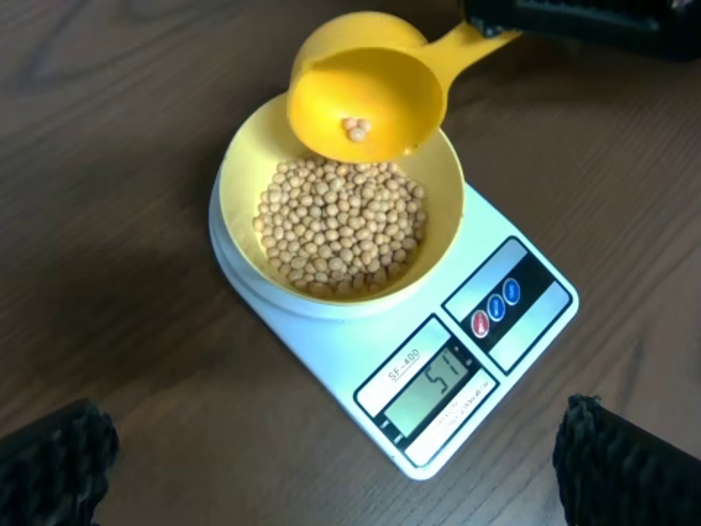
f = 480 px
camera to the scoop located at (365, 100) distance pls
Reply in plain English.
Answer: The camera is 0.208 m from the scoop located at (365, 100).
How far are the scale located at (533, 250) and the beans located at (339, 227) from each other? Reply in plain English.
Answer: They're about 0.126 m apart.
Does the camera see the scale located at (533, 250) at a greater distance than the bowl located at (235, 205)?
Answer: Yes
From this vantage point, how far off is pixel (586, 428)? Reply in plain English.
Answer: About 0.091 m.
Can you estimate how far the bowl located at (235, 205) is from the scoop located at (365, 100)? Reply in plain English.
Answer: Around 0.086 m, point to point.
Okay, pixel (638, 120) versus pixel (238, 357): which one's closer to the camera? Reply in plain English.
Answer: It looks like pixel (238, 357) is nearer.
What's farther from the viewpoint: the beans located at (339, 227) or pixel (151, 189)? Reply in plain English.
Answer: Pixel (151, 189) lies farther out.
Distance, pixel (608, 370) to pixel (428, 431)? Reply in plain English.
Answer: Estimated: 0.127 m.
